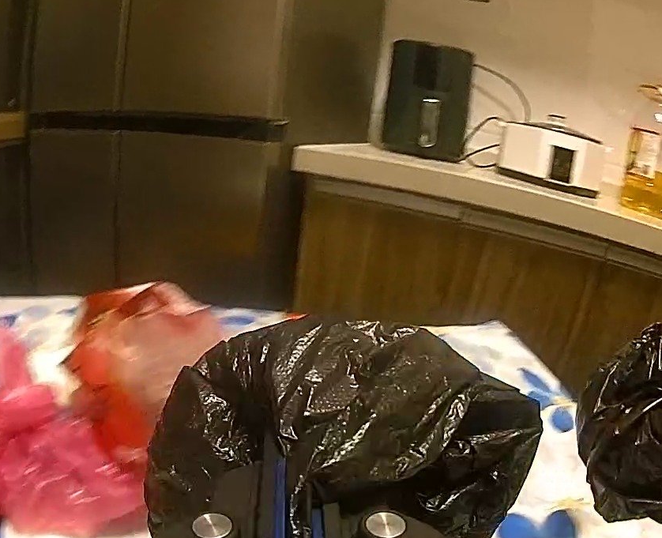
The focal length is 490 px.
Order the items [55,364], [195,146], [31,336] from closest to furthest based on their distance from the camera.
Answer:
[55,364] → [31,336] → [195,146]

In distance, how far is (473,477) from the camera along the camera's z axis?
0.107 meters

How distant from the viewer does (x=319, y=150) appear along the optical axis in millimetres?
946

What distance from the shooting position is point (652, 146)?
1.004 m

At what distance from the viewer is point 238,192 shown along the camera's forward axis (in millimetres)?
892

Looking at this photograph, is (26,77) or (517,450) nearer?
(517,450)

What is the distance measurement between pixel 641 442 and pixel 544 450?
0.768ft

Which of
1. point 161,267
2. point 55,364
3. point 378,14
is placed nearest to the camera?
point 55,364

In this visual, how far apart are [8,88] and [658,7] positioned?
6.154 feet

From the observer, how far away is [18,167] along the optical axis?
1.135 m

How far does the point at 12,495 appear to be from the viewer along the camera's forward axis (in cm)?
18.8

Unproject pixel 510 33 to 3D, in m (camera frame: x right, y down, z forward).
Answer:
(0.531, -0.695, 1.246)

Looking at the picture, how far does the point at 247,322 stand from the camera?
48.1cm

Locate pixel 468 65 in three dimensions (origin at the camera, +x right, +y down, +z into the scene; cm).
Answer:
(36.0, -53.4, 116.2)

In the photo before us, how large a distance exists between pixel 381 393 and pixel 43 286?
1302 millimetres

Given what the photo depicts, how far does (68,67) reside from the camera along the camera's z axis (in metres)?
0.952

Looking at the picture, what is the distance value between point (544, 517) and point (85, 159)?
3.559ft

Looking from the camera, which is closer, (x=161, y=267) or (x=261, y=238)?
(x=261, y=238)

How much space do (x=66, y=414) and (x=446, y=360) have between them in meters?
0.197

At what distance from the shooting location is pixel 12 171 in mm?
1123

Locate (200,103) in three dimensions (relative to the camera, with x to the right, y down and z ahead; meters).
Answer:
(-0.241, -0.316, 0.866)

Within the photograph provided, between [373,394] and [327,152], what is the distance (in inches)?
34.12
